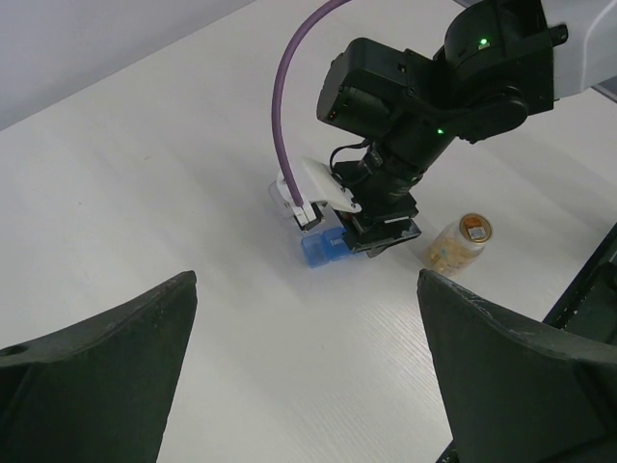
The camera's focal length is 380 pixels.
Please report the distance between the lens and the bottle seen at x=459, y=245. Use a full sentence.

Relative to the camera, the bottle seen at x=459, y=245 sits at a depth of 0.418 meters.

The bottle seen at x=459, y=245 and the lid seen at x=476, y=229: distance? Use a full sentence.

The actual distance between the bottle seen at x=459, y=245 and the lid seen at x=476, y=229 is close to 0.025 meters.

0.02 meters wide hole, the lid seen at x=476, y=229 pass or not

No

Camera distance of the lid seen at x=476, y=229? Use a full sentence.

Measured from the camera, the lid seen at x=476, y=229 is 0.409 meters away.

